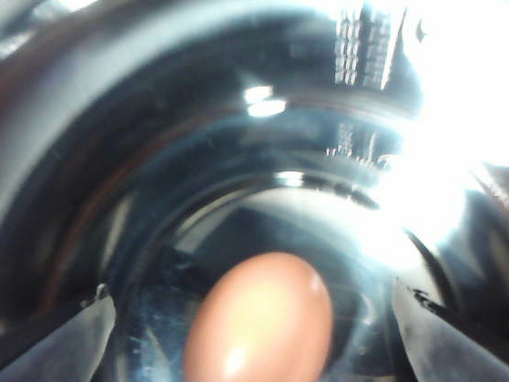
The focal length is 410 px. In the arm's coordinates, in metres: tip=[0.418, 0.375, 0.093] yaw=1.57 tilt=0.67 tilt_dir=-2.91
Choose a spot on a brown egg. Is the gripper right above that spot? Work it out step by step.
Brown egg: at (258, 337)
Going straight down, the gripper lands at: (256, 296)
Offset right in the image ≈ 0.003 m
Offset up in the image ≈ -0.012 m
Image right, in the arm's axes = (cos(yaw), sin(yaw)) = (cos(1.57), sin(1.57)) = (0.001, 1.000)
Image up, in the arm's axes = (-sin(yaw), cos(yaw)) = (-1.000, 0.001)
Move = offset right × image right + offset up × image up = 0.003 × (0.001, 1.000) + (-0.012) × (-1.000, 0.001) = (0.012, 0.003) m
Goal = tip + move = (0.418, 0.375) + (0.012, 0.003) = (0.430, 0.378) m
Distance to move = √(0.012² + 0.003²) = 0.012 m
Lined up (within 0.02 m)? 0.012 < 0.02, so yes
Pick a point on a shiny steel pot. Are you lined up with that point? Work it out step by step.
Shiny steel pot: at (186, 137)
Going straight down, the gripper lands at: (256, 296)
Offset right in the image ≈ -0.031 m
Offset up in the image ≈ 0.063 m
Image right, in the arm's axes = (cos(yaw), sin(yaw)) = (cos(1.57), sin(1.57)) = (0.001, 1.000)
Image up, in the arm's axes = (-sin(yaw), cos(yaw)) = (-1.000, 0.001)
Move = offset right × image right + offset up × image up = -0.031 × (0.001, 1.000) + 0.063 × (-1.000, 0.001) = (-0.063, -0.031) m
Goal = tip + move = (0.418, 0.375) + (-0.063, -0.031) = (0.355, 0.344) m
Distance to move = √((-0.063)² + (-0.031)²) = 0.070 m
Lined up (within 0.02 m)? 0.070 ≥ 0.02, so no
